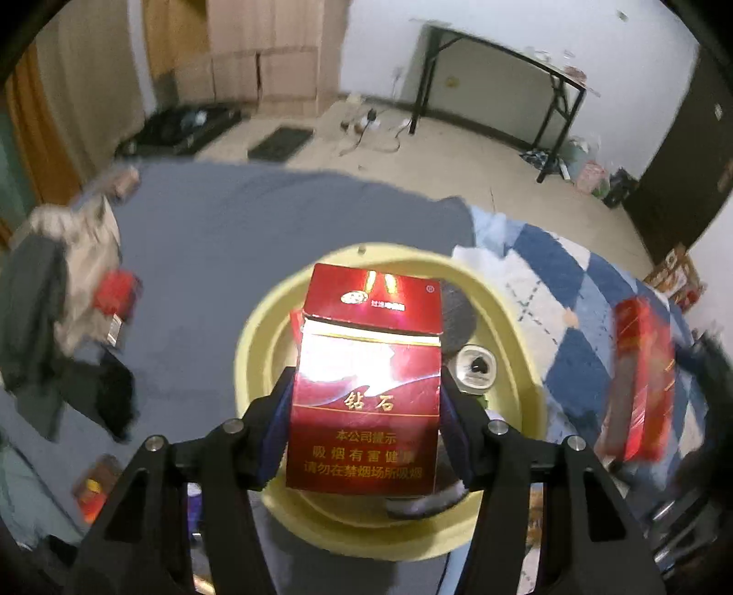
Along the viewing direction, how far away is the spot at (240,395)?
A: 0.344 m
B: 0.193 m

B

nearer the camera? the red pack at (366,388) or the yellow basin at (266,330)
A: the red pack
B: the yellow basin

A

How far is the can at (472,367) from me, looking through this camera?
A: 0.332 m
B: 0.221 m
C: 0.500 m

B

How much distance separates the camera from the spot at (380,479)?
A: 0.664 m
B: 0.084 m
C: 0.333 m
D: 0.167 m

B

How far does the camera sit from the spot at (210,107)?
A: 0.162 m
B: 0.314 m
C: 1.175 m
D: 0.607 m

C

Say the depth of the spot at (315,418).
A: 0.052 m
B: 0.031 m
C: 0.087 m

C

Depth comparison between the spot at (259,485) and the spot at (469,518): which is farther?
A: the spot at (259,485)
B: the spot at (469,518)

B

